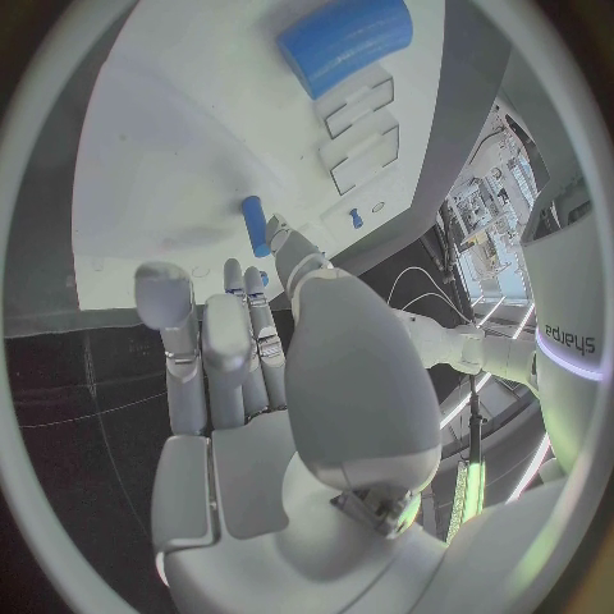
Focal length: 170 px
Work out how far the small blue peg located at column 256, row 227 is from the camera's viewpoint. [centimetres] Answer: 11.9 cm
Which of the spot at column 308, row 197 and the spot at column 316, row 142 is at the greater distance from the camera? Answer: The spot at column 308, row 197
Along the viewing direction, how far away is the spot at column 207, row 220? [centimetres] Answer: 12.8 cm
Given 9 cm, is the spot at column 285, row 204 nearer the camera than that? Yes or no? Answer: No
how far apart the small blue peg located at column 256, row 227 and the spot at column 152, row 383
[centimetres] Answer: 72.3 cm
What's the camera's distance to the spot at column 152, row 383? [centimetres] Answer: 49.9 cm
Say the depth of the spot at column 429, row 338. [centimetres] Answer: 35.2 cm
